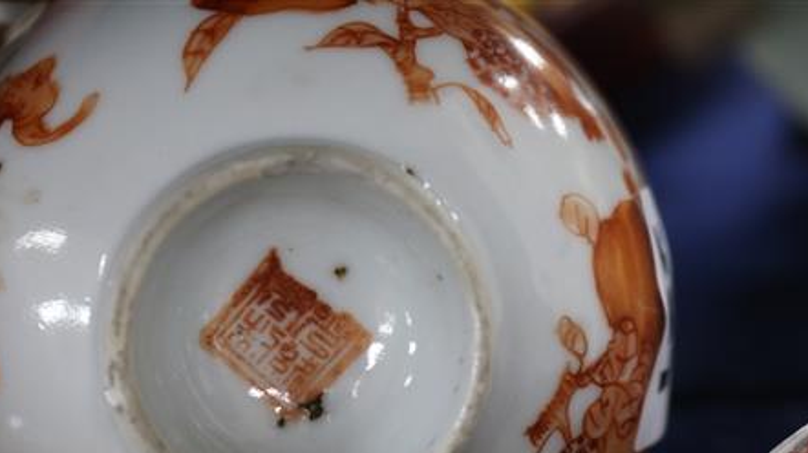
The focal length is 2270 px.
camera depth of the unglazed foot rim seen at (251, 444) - 29.2 centimeters
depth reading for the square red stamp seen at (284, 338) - 29.3 centimeters
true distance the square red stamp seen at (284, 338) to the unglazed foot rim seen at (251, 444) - 1.4 centimeters
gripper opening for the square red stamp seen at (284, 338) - 1.7 centimeters
